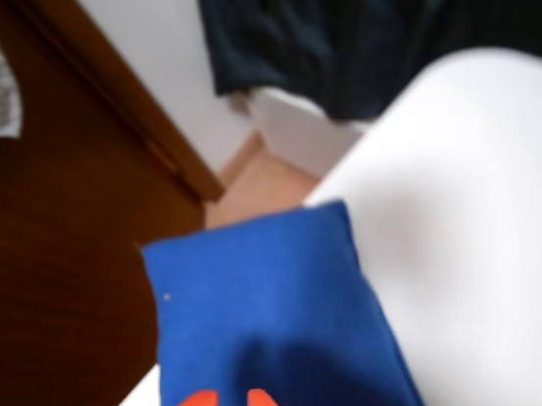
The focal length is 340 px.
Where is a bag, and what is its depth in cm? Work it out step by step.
Location: (276, 324)
Edge pixels: (161, 372), (388, 327)
Size in the image = √((388 - 161)² + (372 - 327)²) = 231 px
True size ≈ 9.3 cm
Distance = focal length × true size / size in the image = 340 × 9.3 / 231 = 13.7 cm
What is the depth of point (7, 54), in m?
0.42
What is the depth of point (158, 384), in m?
0.15
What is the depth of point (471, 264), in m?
0.12
